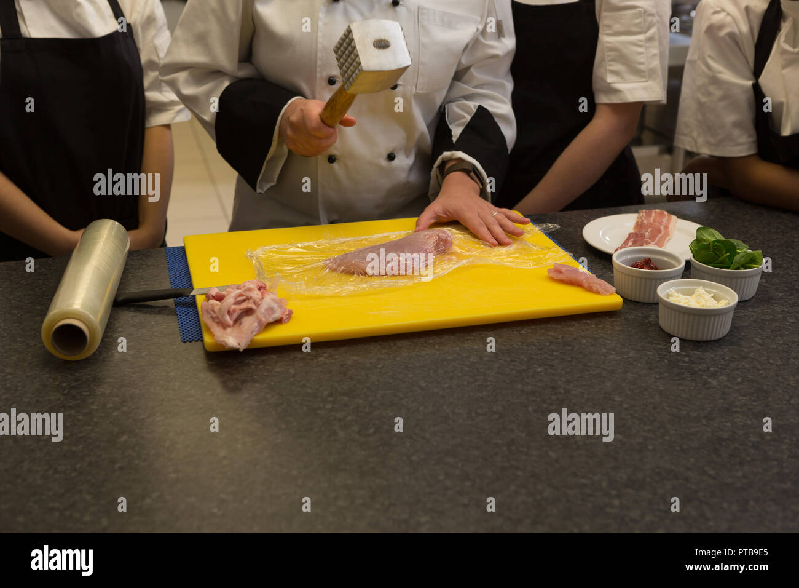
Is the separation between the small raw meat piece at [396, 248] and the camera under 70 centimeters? no
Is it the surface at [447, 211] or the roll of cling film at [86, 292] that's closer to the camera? The roll of cling film at [86, 292] is closest.
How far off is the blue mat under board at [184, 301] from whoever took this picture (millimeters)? It's roughly 1242 millimeters from the lens.
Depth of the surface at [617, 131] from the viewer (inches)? 62.1 inches or so.
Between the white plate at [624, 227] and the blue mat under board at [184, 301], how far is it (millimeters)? roughly 572 millimeters
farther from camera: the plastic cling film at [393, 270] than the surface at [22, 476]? yes
